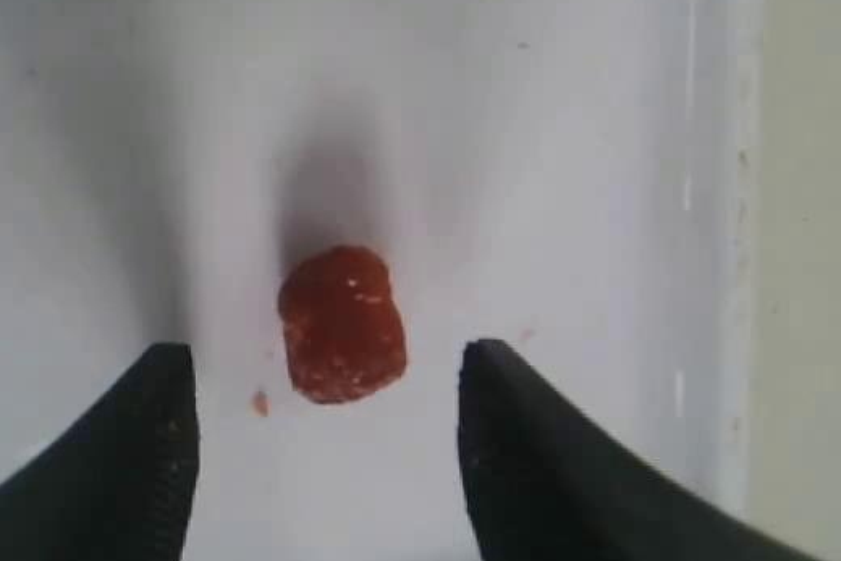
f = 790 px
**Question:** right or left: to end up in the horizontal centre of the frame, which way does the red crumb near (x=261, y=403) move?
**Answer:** Right

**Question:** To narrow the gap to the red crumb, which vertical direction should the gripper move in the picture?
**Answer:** Down

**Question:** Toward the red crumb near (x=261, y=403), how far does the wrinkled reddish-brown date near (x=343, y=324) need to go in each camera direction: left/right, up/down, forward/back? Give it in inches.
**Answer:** 0.5 inches to the left; 0.7 inches down; 0.7 inches forward

